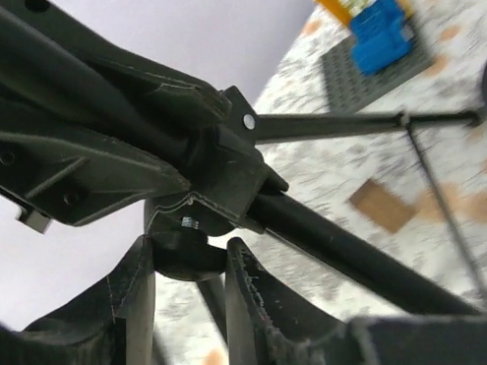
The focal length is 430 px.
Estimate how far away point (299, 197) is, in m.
0.512
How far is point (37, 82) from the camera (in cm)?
12.2
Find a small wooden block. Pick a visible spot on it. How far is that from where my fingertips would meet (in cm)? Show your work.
Where the fingertips would meet: at (191, 246), depth: about 14.9 cm
Small wooden block: at (385, 209), depth: about 36.8 cm
Forward = object depth - fingertip depth = 36.8 - 14.9 = 21.9 cm
Right of the fingertips: about 16.6 cm
Down from the fingertips: about -0.5 cm
Distance = sqrt(forward^2 + right^2 + down^2) = sqrt(21.9^2 + 16.6^2 + (-0.5)^2) = 27.5 cm
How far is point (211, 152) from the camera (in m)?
0.139
